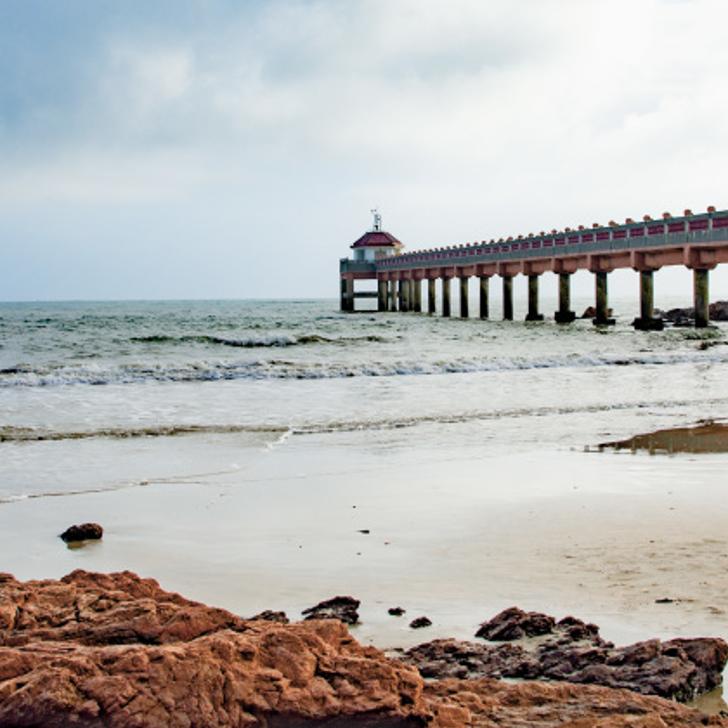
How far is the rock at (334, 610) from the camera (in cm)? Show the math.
Endpoints: (301, 612), (359, 619)
Physical size ≈ 32.6 cm
Size in the image = sqrt((359 - 301)^2 + (619 - 612)^2) = 58 px
Focal length ≈ 940 px
Distance = focal length * physical size / size in the image = 940 * 32.6 / 58 = 528.3 cm
